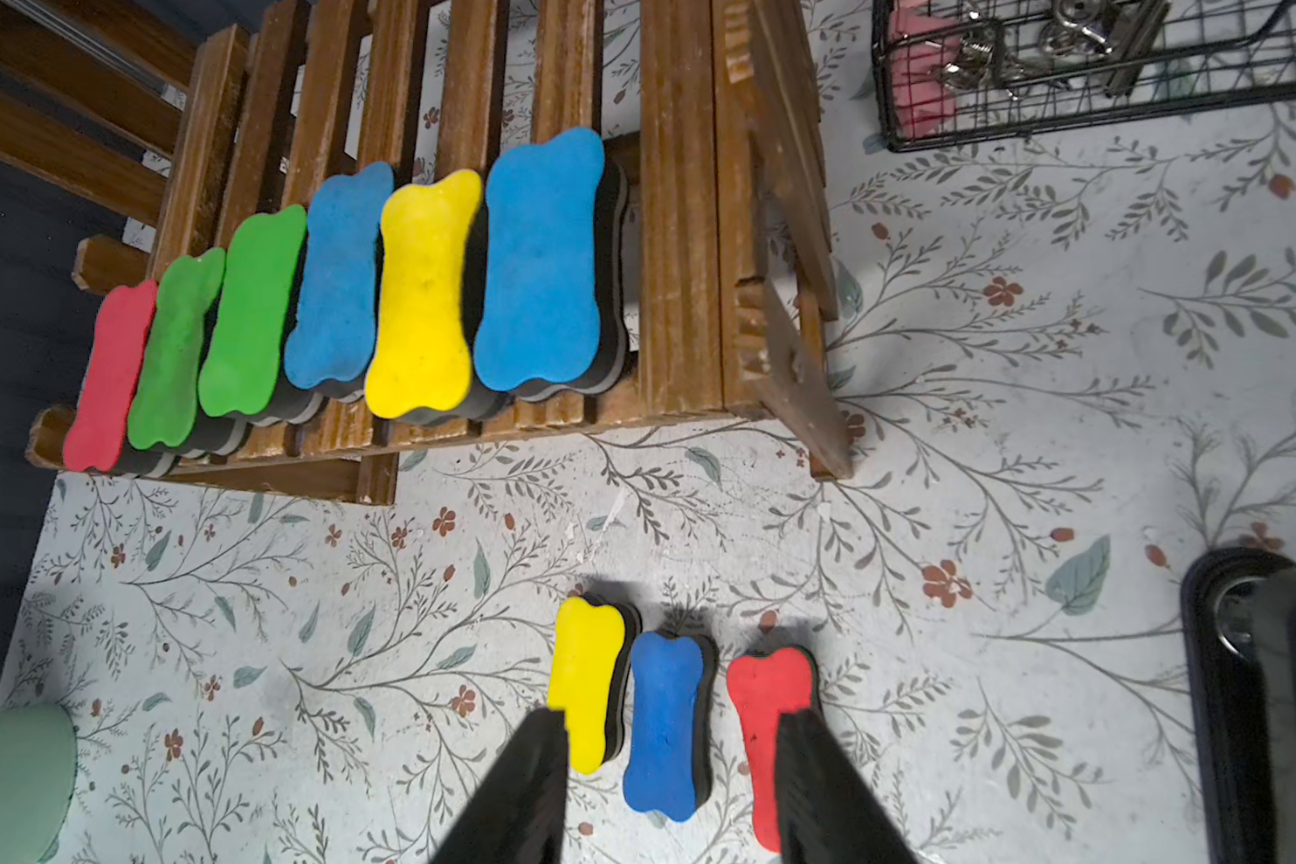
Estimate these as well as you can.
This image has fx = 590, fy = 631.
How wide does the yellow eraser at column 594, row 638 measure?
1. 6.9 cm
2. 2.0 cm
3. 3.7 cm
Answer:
3
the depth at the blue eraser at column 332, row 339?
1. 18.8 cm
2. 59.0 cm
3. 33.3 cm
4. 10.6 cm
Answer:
1
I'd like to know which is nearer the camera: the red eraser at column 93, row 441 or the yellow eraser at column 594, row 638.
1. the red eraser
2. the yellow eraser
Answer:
1
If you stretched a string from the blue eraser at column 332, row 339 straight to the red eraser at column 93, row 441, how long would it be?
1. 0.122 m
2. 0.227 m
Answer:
1
